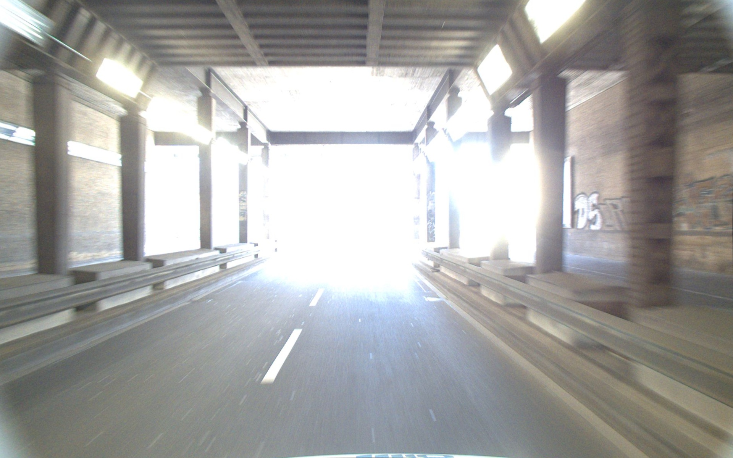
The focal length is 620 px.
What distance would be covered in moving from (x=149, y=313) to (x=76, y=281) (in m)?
1.49

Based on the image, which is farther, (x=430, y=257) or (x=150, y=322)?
(x=430, y=257)

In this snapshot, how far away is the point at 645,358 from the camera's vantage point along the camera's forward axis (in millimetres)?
5187

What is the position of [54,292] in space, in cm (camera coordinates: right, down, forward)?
(-438, 88, 847)

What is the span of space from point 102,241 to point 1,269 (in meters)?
7.31

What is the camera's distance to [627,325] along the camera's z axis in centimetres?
553

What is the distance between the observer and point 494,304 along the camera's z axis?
35.3 ft

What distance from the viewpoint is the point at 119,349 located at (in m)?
8.19

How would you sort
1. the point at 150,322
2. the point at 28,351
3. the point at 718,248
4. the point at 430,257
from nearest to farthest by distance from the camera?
the point at 28,351 < the point at 150,322 < the point at 718,248 < the point at 430,257

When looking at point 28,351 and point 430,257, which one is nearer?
point 28,351

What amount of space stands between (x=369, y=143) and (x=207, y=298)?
65.4 feet

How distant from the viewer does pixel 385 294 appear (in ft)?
46.8

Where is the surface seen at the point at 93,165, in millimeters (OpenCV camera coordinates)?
(-11264, -2301, 24889)

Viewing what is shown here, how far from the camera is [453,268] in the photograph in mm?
15687

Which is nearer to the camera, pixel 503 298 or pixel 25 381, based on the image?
pixel 25 381

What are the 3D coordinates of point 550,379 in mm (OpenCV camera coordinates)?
(1859, 1538, 6436)

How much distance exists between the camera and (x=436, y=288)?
1593 centimetres

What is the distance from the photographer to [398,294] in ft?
47.1

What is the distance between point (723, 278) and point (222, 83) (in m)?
15.7

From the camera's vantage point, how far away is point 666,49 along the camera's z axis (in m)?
6.23

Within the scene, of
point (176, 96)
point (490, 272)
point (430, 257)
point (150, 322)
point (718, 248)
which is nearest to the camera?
point (150, 322)

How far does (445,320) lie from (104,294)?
5.69 m

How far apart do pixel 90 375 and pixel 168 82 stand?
16.3 m
